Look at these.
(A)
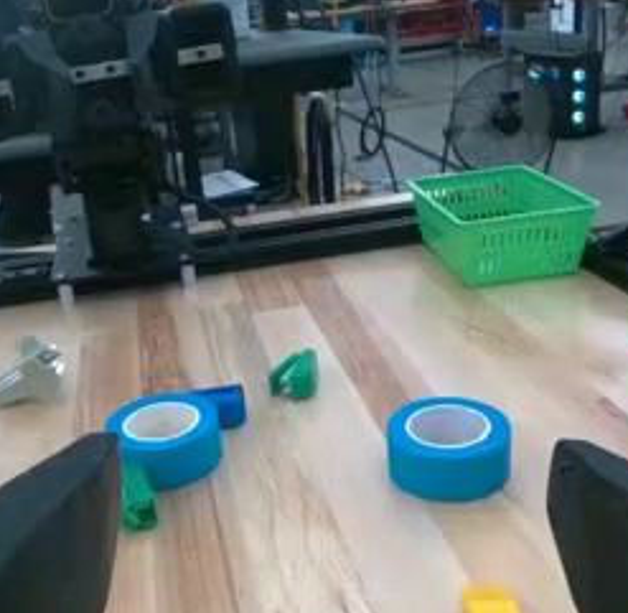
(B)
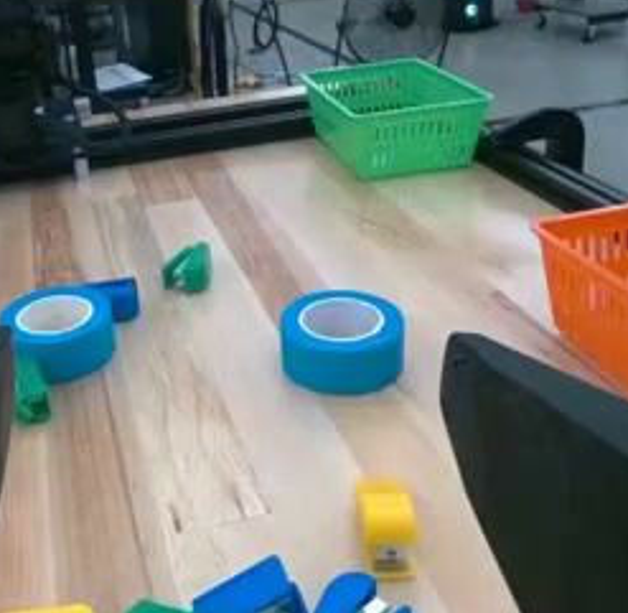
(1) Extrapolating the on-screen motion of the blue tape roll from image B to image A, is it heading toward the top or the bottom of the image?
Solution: the bottom
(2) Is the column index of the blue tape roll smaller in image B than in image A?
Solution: yes
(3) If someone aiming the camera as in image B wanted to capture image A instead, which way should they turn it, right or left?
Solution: left
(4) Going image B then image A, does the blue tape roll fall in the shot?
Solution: yes
